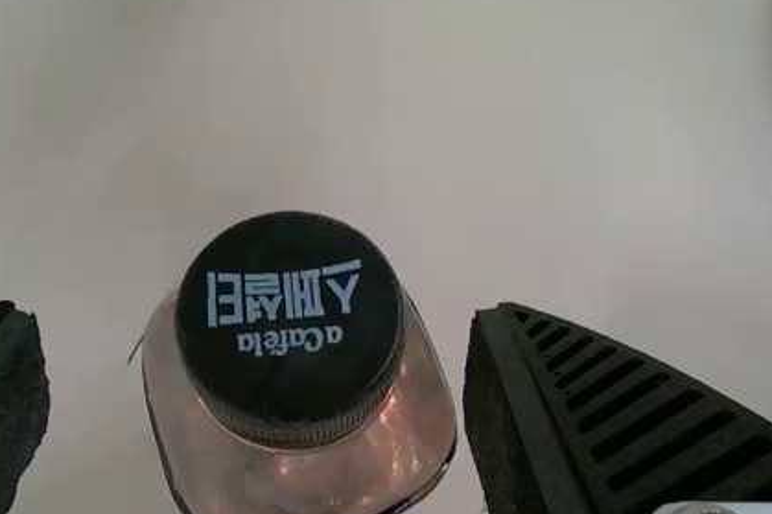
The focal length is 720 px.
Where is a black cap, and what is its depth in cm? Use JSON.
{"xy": [290, 301], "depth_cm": 12.1}
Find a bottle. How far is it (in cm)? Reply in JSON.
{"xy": [301, 411], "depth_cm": 11.3}
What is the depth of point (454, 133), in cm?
33.1
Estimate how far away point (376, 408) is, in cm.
12.7
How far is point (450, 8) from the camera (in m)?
0.36
